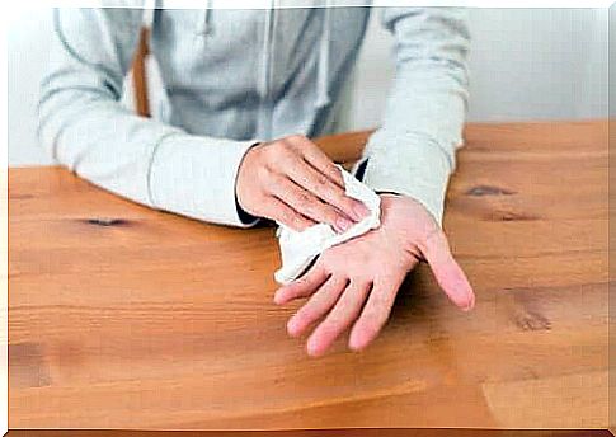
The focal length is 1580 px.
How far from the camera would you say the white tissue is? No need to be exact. Approximately 5 feet.
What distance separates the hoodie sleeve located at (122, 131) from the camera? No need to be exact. 6 feet.
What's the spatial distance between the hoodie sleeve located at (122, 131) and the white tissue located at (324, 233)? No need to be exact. 1 foot
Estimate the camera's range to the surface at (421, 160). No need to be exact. I'd estimate 6 feet.
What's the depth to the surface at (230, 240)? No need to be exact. It's about 6 feet away.
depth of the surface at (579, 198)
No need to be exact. It's about 6 feet away.
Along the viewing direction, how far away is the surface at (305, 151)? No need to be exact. About 6 feet.
